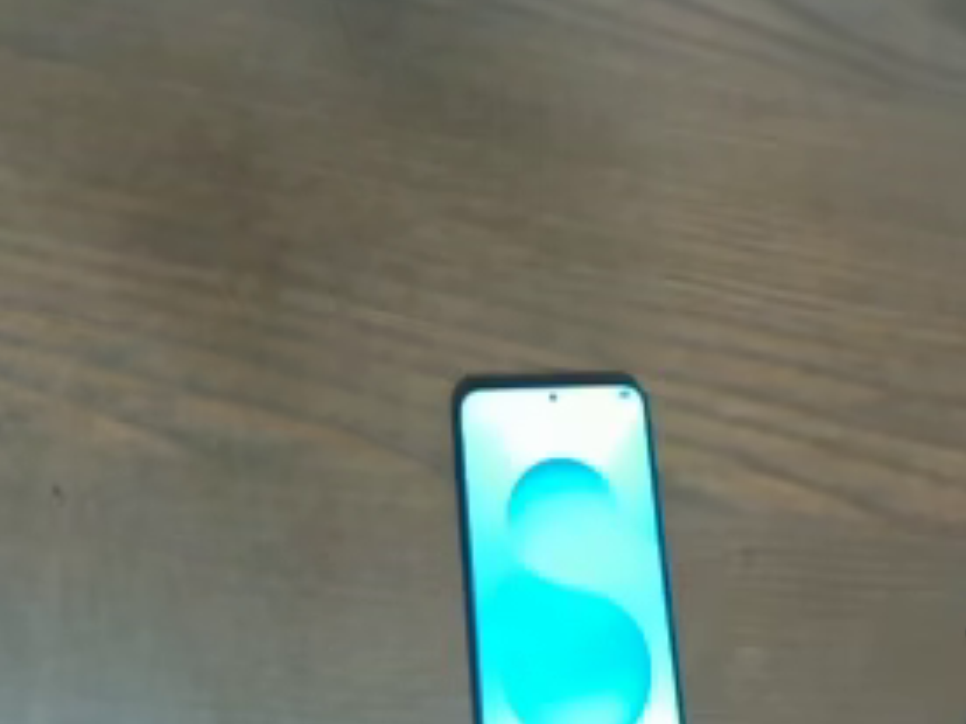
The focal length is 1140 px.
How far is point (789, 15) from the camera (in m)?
0.52
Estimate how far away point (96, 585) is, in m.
0.38
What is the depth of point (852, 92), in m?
0.52
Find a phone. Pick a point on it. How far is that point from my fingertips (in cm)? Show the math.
Where the fingertips would meet: pixel (439, 672), depth ≈ 9.5 cm
Phone: pixel (568, 603), depth ≈ 41.2 cm
Ahead = object depth - fingertip depth = 41.2 - 9.5 = 31.7 cm
Right of the fingertips ≈ 4.4 cm
Down from the fingertips ≈ 8.7 cm
Straight-line distance = sqrt(ahead^2 + right^2 + down^2) = sqrt(31.7^2 + 4.4^2 + 8.7^2) = 33.2 cm
